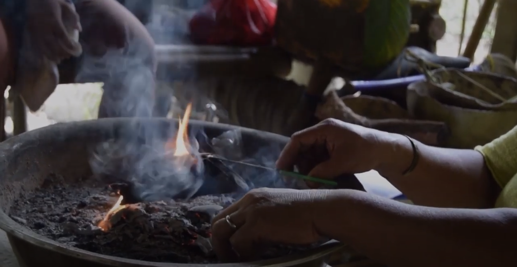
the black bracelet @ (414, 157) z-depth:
118.4 cm
